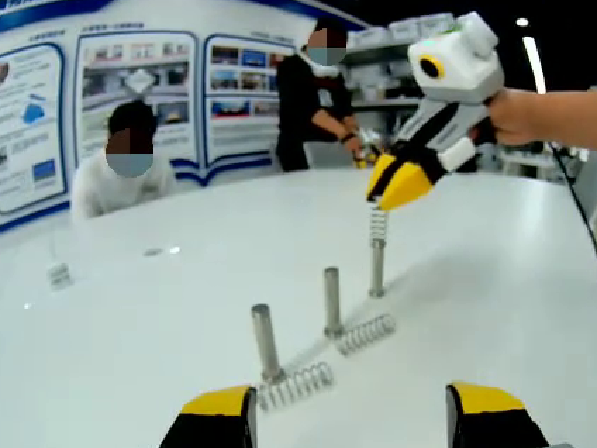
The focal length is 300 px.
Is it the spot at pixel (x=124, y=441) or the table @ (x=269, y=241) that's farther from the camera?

The table @ (x=269, y=241)

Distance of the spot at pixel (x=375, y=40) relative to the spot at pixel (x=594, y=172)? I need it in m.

2.179 m

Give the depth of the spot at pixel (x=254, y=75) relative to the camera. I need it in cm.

234.9 cm

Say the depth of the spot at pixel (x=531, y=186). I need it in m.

0.942 m

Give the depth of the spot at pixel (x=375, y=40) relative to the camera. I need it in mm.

2286 mm

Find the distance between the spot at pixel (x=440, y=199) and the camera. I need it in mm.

711 mm

